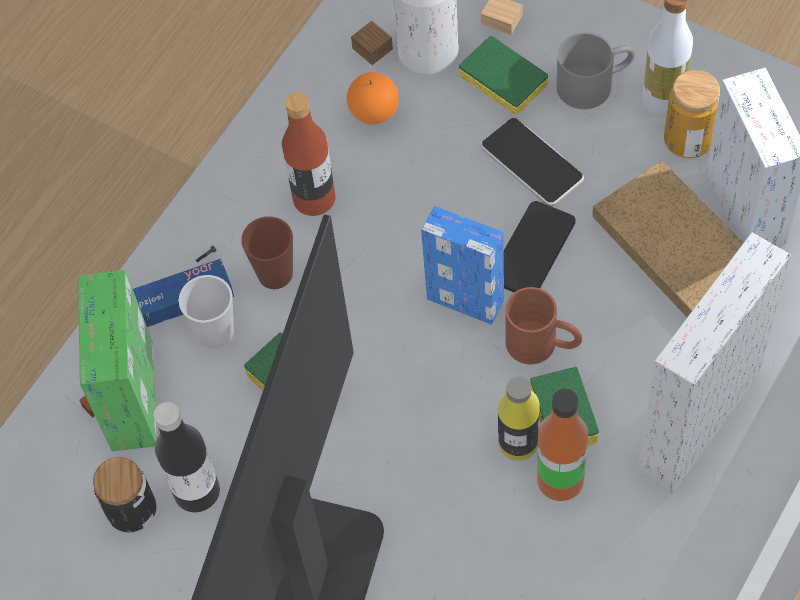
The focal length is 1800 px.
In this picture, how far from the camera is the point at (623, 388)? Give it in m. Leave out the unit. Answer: 2.34
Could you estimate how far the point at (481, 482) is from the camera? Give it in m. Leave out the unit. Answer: 2.29
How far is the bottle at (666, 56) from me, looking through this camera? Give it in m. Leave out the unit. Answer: 2.43
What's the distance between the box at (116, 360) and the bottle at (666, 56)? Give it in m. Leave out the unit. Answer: 0.84
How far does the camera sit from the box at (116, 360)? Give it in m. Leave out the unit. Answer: 2.18
